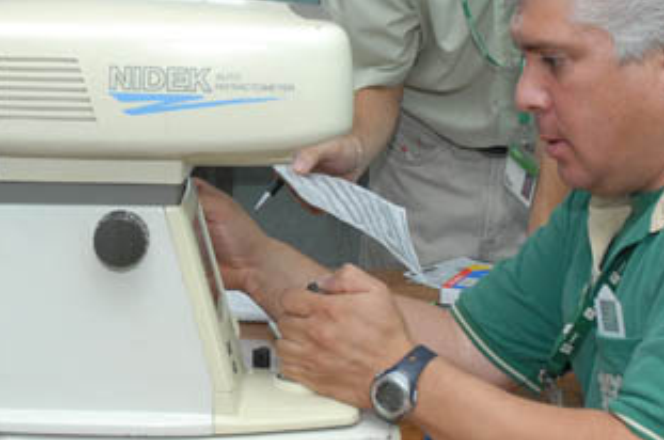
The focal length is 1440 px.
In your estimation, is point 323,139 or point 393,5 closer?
point 323,139

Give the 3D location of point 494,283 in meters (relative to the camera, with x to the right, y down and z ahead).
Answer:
(0.18, 0.07, 1.59)

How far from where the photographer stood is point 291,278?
5.54 feet

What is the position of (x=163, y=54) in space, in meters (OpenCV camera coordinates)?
(-0.13, -0.13, 1.11)

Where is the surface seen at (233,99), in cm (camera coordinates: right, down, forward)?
(-8, -10, 113)

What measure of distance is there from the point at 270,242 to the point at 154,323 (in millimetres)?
518

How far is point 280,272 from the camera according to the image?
66.6 inches

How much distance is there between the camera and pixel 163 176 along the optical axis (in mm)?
1161

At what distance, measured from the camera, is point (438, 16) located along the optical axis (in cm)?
218

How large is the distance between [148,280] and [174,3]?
0.23 meters

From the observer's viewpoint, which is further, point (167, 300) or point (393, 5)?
point (393, 5)

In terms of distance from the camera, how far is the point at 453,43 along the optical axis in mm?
2202

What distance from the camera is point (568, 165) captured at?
131 cm

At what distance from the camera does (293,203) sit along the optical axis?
19.3 feet

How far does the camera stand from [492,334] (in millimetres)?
1589

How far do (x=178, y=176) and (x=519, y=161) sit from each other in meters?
0.97

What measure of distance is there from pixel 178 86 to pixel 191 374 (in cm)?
25

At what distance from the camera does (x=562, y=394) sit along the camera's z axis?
5.28 feet

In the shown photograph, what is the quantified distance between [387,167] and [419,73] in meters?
0.23

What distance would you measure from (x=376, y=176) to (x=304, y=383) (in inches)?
50.4
